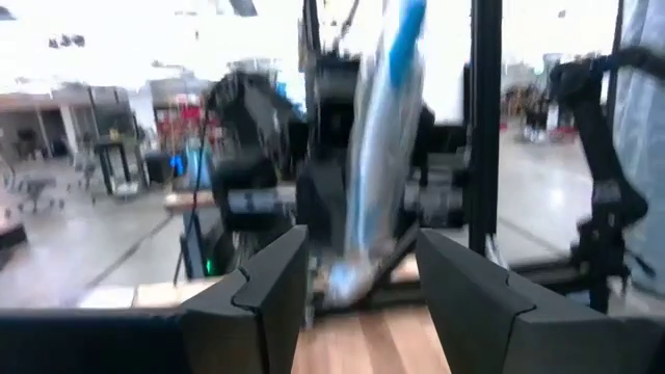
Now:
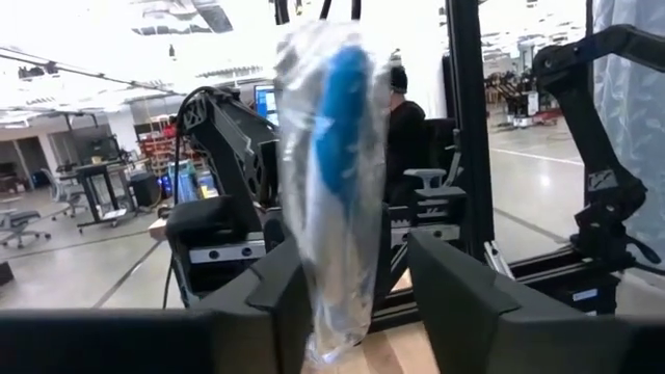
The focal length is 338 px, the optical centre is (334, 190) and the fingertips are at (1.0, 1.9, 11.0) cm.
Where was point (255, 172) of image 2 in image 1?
[280, 146]
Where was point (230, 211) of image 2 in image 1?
[265, 168]
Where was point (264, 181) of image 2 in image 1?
[288, 154]
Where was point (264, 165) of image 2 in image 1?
[289, 141]
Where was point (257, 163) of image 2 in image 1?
[283, 138]
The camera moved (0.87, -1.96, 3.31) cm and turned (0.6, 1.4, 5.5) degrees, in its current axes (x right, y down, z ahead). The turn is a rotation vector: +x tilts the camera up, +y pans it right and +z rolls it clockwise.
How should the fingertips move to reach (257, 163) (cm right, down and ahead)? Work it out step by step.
Match in image 1: (283, 138)
Lens distortion: small
With the camera's turn undone = (283, 138) rotated by (-0.6, -1.4, -5.5) degrees = (270, 147)
Shift in y = 147 - 163 = -16 px
Pixels from centre = 147 - 190 = -43 px
Depth = (focal length * move down - pixels from centre * move ahead) / shift = (338 * (-1.96) - (-43) * 3.31) / (-16) = (-662.48 - (-142.33)) / (-16) = -520.15 / (-16) = 32.5 cm
Right of the camera = (x - centre x) * depth / focal length = (257 - 334) * 32.5 / 338 = -7.4 cm
Down from the camera = (y - centre y) * depth / focal length = (163 - 190) * 32.5 / 338 = -2.6 cm
From the fingertips = (right, down, depth) - fingertips = (-7.4, -2.6, 32.5) - (1.0, 1.9, 11.0) = (-8.4, -4.5, 21.5) cm
Between the fingers? no
